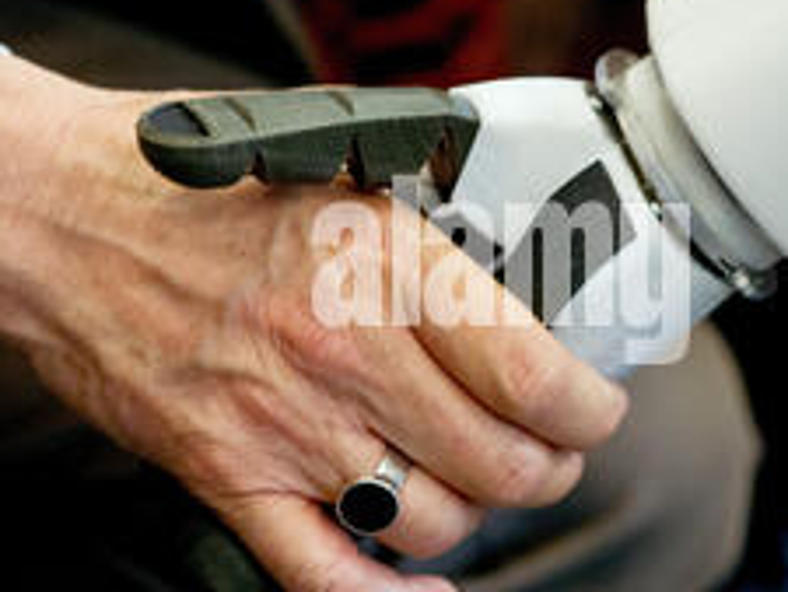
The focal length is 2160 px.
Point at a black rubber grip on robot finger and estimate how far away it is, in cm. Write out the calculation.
Pixel: (309, 134)
Edges: (141, 141), (478, 131)
Span in pixels = √((478 - 141)² + (141 - 131)²) = 337 px
True span ≈ 7.3 cm
Depth = focal length · true span / span in pixels = 2160 · 7.3 / 337 = 46.8 cm
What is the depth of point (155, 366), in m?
0.521
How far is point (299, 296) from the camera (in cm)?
50.2
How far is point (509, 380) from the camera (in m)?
0.493
